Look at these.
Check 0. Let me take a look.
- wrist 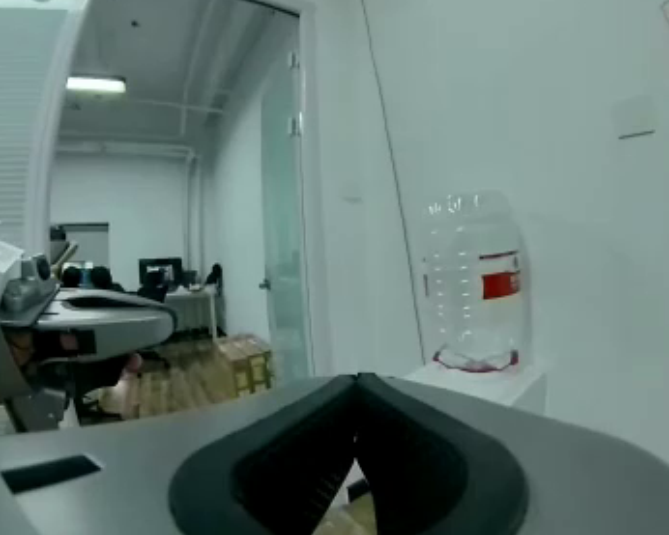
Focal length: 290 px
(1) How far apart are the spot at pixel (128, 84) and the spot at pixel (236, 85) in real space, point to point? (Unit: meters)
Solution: 1.56 m
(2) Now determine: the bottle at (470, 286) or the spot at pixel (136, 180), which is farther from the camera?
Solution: the spot at pixel (136, 180)
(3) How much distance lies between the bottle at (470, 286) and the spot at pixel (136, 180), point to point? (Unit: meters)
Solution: 4.86 m
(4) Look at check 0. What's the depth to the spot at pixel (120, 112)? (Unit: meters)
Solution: 3.32 m
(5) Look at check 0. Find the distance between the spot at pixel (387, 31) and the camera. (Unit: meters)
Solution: 1.02 m
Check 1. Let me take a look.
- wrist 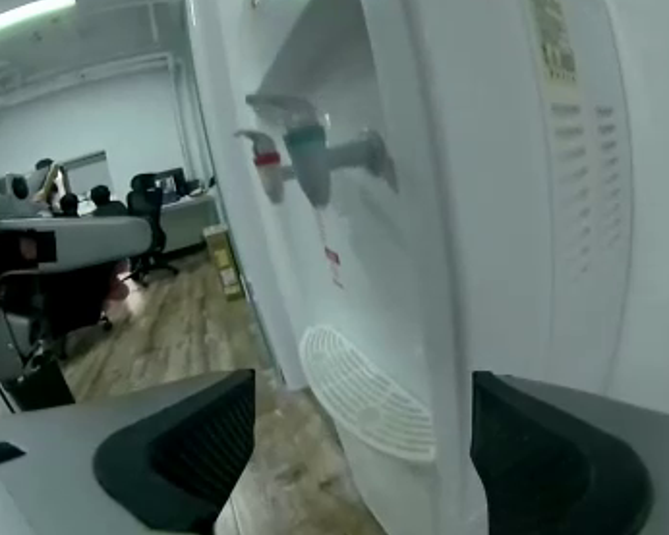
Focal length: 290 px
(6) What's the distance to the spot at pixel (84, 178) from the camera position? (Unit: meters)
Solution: 3.51 m
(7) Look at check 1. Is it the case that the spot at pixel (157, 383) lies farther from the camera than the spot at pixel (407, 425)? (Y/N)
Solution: Y
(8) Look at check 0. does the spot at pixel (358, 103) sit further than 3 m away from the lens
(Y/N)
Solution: N
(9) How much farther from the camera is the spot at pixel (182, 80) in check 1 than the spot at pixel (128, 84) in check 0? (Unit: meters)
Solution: 0.55 m
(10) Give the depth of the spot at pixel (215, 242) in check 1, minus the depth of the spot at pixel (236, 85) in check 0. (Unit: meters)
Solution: -1.28 m
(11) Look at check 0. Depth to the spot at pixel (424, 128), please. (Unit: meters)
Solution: 0.95 m
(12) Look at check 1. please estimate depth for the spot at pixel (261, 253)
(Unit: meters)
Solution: 0.83 m
